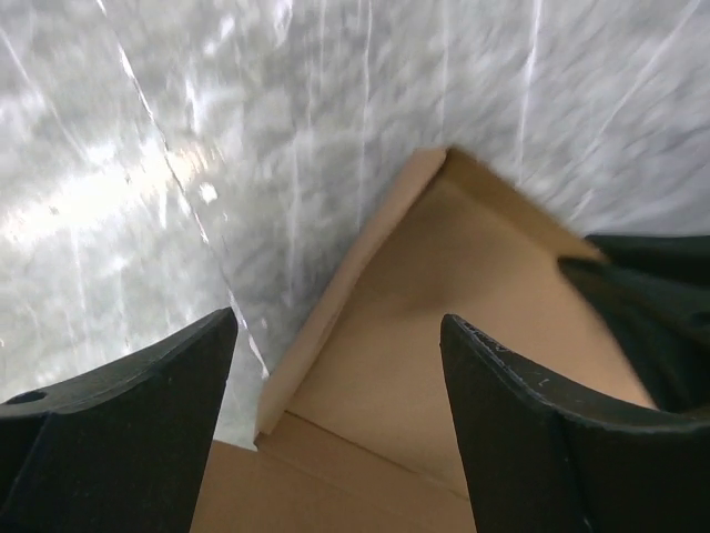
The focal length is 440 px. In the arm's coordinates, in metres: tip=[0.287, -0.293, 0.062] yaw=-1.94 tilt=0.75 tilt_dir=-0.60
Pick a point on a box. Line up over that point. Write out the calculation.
Box: at (358, 452)
Spot straight below the gripper: (322, 298)
Offset right in the image: about 0.021 m
Offset up in the image: about -0.083 m
Image right, in the arm's axes = (cos(yaw), sin(yaw)) = (cos(-1.94), sin(-1.94)) = (-0.361, -0.933)
Image up, in the arm's axes = (-sin(yaw), cos(yaw)) = (0.933, -0.361)
Move = offset right * image right + offset up * image up = 0.021 * (-0.361, -0.933) + (-0.083) * (0.933, -0.361) = (-0.085, 0.010) m
Target = tip + move = (0.287, -0.293) + (-0.085, 0.010) = (0.202, -0.283) m
Distance to move = sqrt((-0.085)^2 + 0.010^2) = 0.086 m
Lined up already (within 0.02 m)? 0.086 >= 0.02, so no
